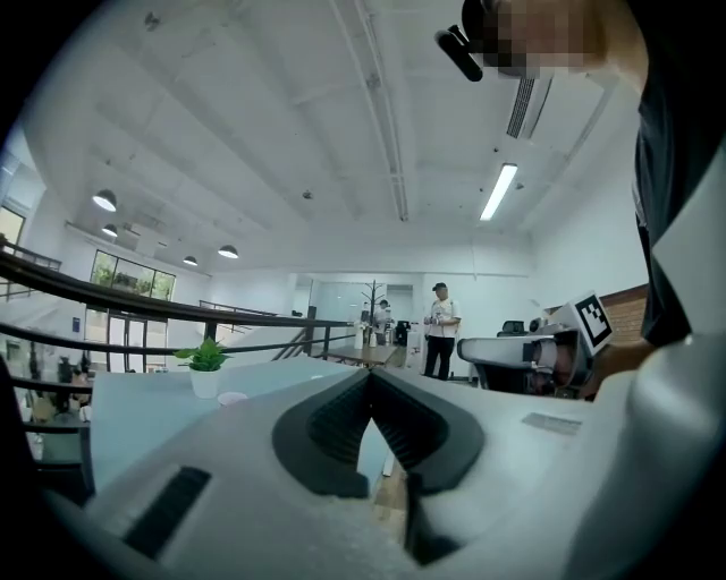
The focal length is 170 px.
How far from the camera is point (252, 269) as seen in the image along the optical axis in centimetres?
486.2

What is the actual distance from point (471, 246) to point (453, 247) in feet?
1.334

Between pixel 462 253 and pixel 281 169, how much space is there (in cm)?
406.1

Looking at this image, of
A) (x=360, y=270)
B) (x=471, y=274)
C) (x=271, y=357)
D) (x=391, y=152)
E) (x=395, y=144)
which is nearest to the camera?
(x=395, y=144)

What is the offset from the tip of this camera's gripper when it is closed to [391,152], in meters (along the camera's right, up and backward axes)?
(0.339, 2.086, -2.073)

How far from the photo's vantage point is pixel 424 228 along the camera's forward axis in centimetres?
370.1

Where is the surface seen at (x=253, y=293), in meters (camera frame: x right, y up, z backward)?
(-3.534, -0.215, -4.691)

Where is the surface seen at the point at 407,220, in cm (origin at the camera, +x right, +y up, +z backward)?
(89.9, 154.4, -376.3)

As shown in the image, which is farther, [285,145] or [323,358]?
[285,145]

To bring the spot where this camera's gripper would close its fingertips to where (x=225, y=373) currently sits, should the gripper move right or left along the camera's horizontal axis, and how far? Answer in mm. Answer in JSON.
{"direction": "left", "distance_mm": 664}

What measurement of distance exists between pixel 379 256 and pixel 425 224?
51.38 inches

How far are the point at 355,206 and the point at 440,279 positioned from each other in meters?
2.534

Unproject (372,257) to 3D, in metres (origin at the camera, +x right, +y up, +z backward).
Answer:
(0.089, 0.676, -3.898)

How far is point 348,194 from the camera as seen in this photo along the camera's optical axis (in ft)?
11.225

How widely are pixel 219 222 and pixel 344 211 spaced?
3921 millimetres

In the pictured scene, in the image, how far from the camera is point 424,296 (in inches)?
136.05

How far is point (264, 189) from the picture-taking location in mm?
3241

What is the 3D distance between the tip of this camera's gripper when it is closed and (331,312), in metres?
5.834

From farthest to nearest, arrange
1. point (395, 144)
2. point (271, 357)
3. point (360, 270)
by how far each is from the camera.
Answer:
point (360, 270) > point (271, 357) > point (395, 144)

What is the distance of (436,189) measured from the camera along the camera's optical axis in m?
2.825

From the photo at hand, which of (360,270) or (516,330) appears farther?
(360,270)

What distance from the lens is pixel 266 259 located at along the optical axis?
4.764 meters

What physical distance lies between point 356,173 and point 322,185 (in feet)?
2.668

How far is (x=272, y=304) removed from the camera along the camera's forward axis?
14.594ft

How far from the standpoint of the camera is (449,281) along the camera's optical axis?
3.365 m

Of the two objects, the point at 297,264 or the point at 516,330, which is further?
the point at 297,264

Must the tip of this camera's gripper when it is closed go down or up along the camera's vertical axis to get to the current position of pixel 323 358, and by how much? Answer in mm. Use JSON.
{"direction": "down", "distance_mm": 807}
